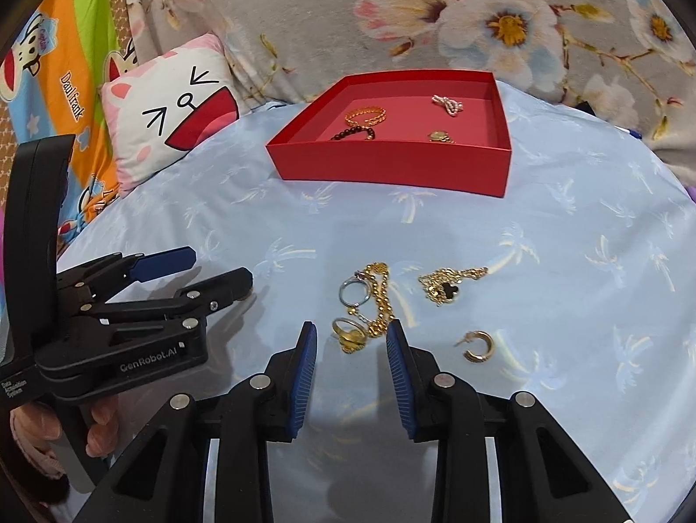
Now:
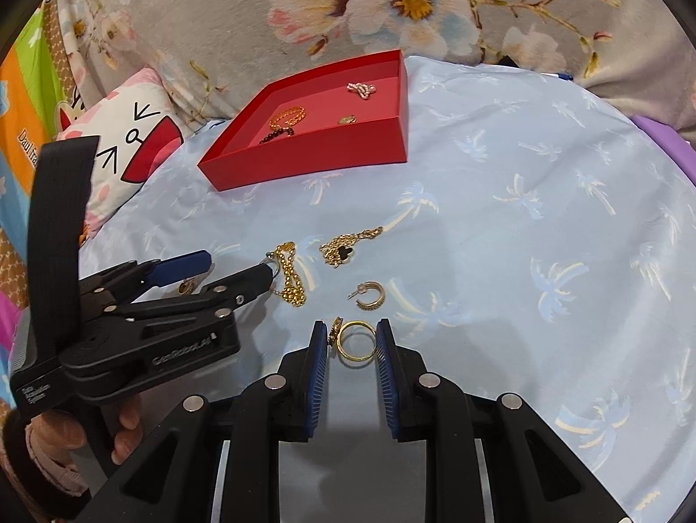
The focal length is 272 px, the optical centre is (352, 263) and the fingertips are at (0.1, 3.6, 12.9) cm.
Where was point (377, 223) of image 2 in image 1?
[481, 263]
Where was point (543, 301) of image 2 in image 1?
[620, 372]
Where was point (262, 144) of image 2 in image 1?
[340, 140]
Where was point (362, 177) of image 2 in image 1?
[455, 204]
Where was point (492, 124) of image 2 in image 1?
[578, 174]
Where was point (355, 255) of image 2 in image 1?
[459, 295]
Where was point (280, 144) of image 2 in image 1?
[362, 146]
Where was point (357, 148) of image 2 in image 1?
[454, 171]
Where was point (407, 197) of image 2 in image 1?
[507, 239]
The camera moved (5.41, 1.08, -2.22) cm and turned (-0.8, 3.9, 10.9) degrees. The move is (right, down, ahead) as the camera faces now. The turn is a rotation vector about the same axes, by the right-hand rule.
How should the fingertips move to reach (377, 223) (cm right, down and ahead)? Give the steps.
Match in image 1: (481, 263)
Lens distortion: too large to triangulate
Estimated depth ≈ 19.6 cm
Right of the camera = (x - centre x) × depth / focal length = (377 - 352) × 19.6 / 272 = 1.8 cm
Down from the camera = (y - centre y) × depth / focal length = (223 - 263) × 19.6 / 272 = -2.9 cm
Offset = (right, down, depth) - fingertips = (1.8, -2.9, 19.6) - (0.1, 3.6, 12.9) = (1.7, -6.5, 6.7) cm
Between the fingers? no
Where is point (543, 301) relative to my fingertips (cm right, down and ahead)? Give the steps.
Match in image 1: (620, 372)
Lens distortion: too large to triangulate
Estimated depth ≈ 12.4 cm
Right of the camera ≈ 10.7 cm
Down from the camera ≈ 2.1 cm
Offset = (right, down, depth) - fingertips = (10.7, 2.1, 12.4) - (0.1, 3.6, 12.9) = (10.6, -1.5, -0.5) cm
Between the fingers? no
